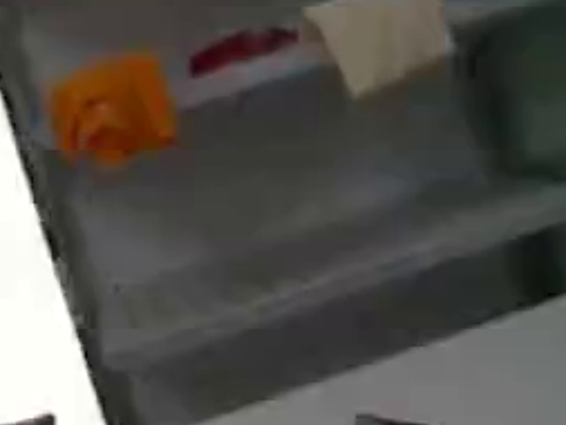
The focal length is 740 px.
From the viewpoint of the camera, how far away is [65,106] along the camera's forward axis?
1079mm

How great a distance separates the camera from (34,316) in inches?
64.86

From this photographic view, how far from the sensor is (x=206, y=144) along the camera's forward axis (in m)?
1.511

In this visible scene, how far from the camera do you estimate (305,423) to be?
0.566m

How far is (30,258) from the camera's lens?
1.629 m

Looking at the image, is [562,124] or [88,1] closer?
[88,1]

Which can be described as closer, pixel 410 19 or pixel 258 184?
pixel 410 19

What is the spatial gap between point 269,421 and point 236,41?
0.848m

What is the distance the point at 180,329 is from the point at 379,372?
0.583 meters

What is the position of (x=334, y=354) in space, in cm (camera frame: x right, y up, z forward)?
(10.3, -30.3, 159.8)

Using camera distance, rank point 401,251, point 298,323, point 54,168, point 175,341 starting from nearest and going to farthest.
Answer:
point 175,341
point 401,251
point 54,168
point 298,323

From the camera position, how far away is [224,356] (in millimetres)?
1531

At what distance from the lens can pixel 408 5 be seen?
1220mm

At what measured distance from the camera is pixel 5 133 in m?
1.585

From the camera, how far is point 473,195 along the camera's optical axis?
1520 mm

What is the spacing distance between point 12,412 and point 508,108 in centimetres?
129.2

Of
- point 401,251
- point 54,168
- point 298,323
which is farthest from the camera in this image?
point 298,323

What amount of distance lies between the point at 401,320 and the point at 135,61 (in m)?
0.840

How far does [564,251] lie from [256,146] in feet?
2.159

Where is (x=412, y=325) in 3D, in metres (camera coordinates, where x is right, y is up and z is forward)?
(0.271, -0.244, 1.642)

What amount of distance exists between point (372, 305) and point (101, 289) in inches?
22.58

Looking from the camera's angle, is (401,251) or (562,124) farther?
(562,124)

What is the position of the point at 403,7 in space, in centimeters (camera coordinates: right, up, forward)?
(18.2, 31.9, 121.8)
